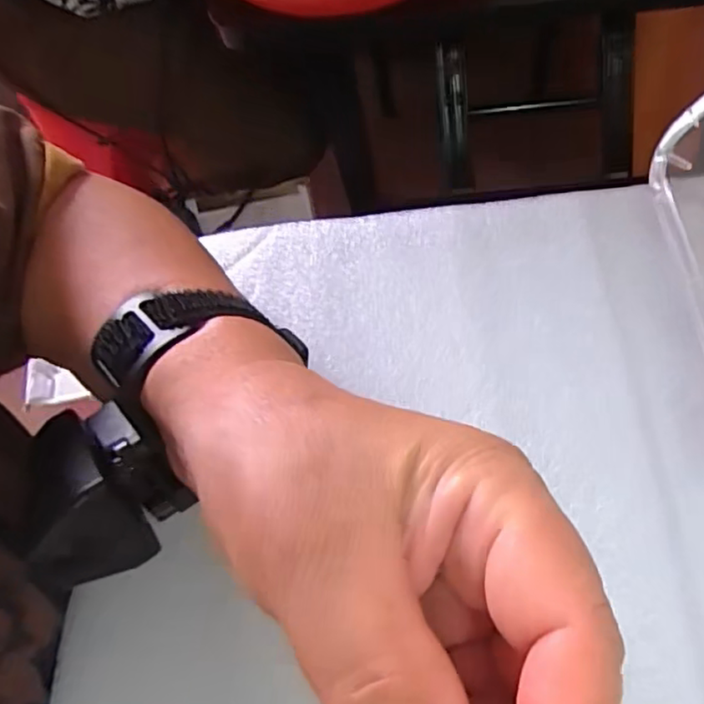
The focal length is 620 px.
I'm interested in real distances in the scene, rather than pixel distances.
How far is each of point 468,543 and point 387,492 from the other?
2.0 cm

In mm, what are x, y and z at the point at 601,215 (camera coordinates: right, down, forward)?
(133, -71, 308)

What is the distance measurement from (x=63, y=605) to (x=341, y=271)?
186 millimetres

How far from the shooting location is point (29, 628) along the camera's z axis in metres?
0.24

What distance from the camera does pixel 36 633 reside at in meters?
0.24

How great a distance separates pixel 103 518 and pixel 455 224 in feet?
0.69

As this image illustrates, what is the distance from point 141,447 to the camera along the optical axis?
0.704 ft

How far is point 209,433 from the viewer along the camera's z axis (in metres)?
0.16

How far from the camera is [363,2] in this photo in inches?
16.25

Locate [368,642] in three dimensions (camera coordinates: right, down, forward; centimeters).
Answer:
(0.4, 5.3, 11.1)

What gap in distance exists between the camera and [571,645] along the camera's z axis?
0.10 meters

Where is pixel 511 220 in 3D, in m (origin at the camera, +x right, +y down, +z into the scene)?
(0.086, -0.068, 0.317)

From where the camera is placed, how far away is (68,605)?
0.27m

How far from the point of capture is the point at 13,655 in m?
0.23

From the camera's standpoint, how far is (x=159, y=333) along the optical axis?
0.680ft
